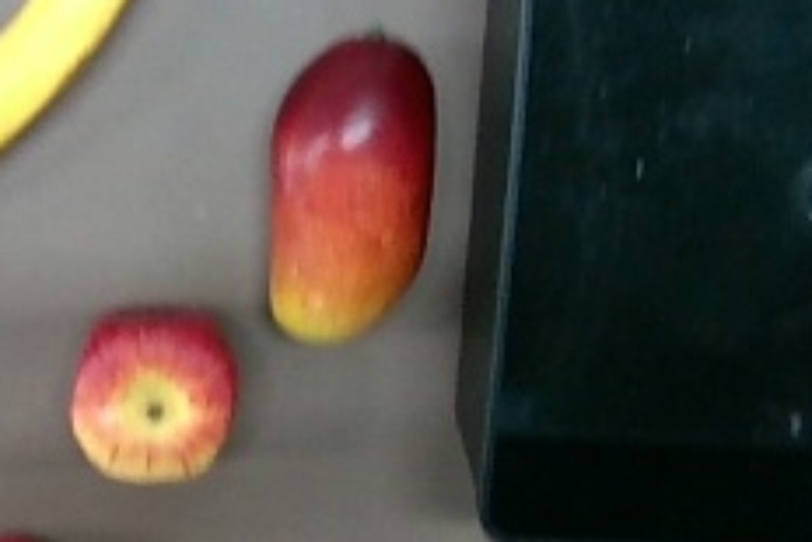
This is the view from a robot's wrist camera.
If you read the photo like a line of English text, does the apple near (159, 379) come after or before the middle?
before

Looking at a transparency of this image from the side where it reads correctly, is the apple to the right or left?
left

